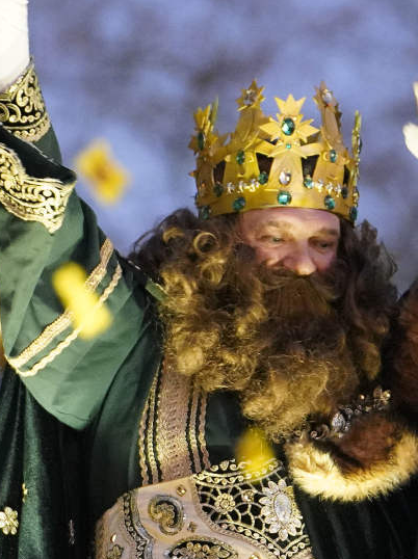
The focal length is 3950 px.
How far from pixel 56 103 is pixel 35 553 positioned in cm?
684

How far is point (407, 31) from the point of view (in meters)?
13.1

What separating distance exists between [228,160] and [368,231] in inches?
11.2

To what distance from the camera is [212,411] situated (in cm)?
618

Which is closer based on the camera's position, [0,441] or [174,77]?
[0,441]

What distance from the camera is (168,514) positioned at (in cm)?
589

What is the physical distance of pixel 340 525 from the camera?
608 cm

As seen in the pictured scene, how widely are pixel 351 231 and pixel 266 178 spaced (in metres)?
0.19

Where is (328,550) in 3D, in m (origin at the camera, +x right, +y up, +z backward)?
(0.18, -0.41, -6.00)

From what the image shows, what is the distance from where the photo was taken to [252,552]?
5.85 meters

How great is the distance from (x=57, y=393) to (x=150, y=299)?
1.24ft

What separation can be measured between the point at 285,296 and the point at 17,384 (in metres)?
0.46

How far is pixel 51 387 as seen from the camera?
6082 millimetres

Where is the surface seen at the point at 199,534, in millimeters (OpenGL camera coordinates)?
(-15, -378, -5839)

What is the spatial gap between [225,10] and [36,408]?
6855 millimetres

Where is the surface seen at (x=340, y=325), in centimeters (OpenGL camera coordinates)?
(21, -7, -634)

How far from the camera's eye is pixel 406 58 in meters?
13.1

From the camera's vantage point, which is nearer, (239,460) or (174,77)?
(239,460)

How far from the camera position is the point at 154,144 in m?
12.9

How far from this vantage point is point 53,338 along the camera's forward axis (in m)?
6.00

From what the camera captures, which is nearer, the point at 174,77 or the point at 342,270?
the point at 342,270
